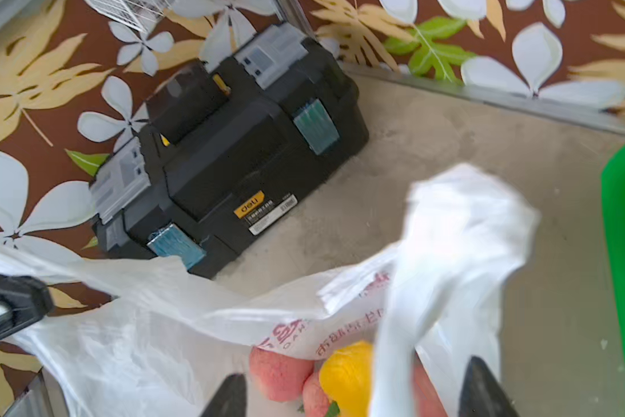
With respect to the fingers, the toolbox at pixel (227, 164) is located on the left.
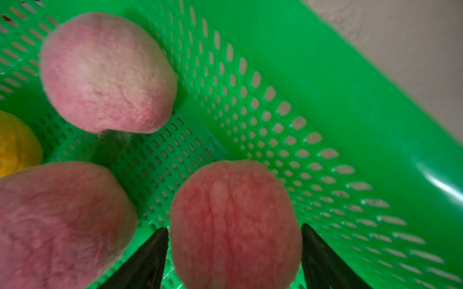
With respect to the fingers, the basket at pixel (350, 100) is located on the right.
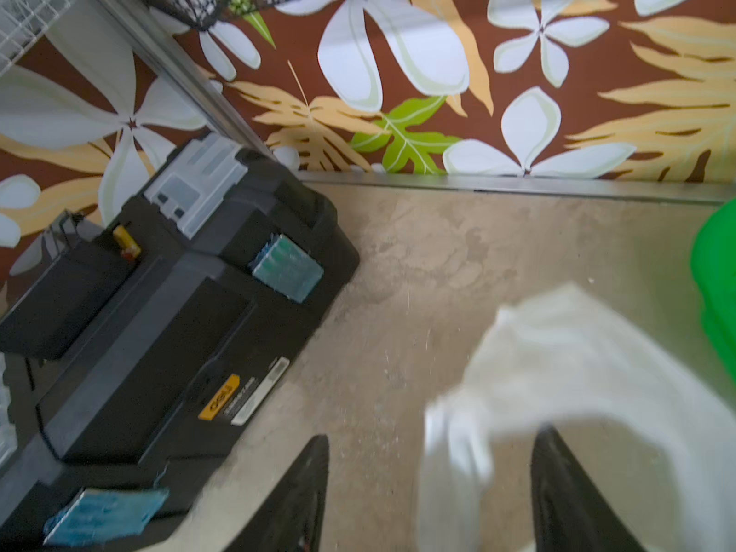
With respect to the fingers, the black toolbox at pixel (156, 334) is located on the left.
